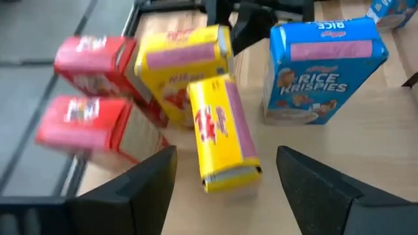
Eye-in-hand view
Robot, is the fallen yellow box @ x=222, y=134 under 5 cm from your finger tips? Yes.
